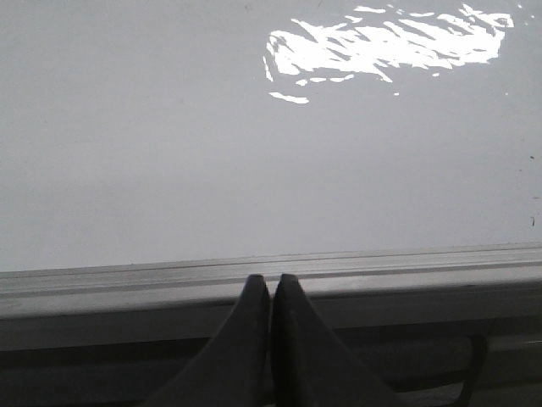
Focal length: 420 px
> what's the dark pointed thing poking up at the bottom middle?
it looks like the tip of the robot's own gripper.
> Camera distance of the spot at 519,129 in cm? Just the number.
20.3
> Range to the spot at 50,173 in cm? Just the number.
19.1
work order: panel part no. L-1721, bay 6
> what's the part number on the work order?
L-1721
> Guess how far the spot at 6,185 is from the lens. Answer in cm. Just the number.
18.9
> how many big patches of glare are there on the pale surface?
there's one big patch of glare, broken up into streaks.
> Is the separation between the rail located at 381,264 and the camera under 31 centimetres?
Yes.
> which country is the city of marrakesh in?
morocco
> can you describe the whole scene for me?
a smooth, pale, slightly shiny surface fills most of the view, with a rippled bright reflection near the top. a grey, metal-looking edge runs across below it, and the area underneath is darker.
